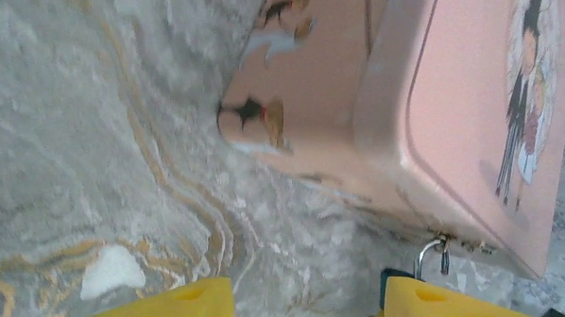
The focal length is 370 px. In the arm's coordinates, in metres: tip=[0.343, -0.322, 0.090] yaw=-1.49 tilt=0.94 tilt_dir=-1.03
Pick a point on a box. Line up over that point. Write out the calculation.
Box: at (394, 82)
Where the gripper would land: (157, 239)
Offset right in the picture ≈ 0.025 m
Offset up in the picture ≈ 0.053 m
Picture right, in the arm's axes = (cos(yaw), sin(yaw)) = (cos(-1.49), sin(-1.49)) = (0.081, -0.997)
Picture up, in the arm's axes = (-sin(yaw), cos(yaw)) = (0.997, 0.081)
Move = offset right × picture right + offset up × picture up = 0.025 × (0.081, -0.997) + 0.053 × (0.997, 0.081) = (0.055, -0.021) m
Goal = tip + move = (0.343, -0.322) + (0.055, -0.021) = (0.398, -0.343) m
Distance to move = √(0.055² + (-0.021)²) = 0.059 m
Lined up to begin with (within 0.02 m)? 0.059 ≥ 0.02, so no
